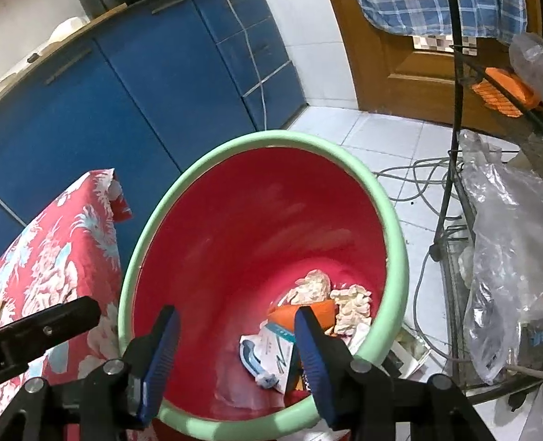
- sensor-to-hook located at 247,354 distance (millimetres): 358
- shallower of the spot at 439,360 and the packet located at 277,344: packet located at 277,344
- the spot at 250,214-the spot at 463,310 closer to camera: spot at 250,214
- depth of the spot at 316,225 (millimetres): 340
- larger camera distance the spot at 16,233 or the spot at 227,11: spot at 227,11
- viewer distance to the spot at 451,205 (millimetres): 748
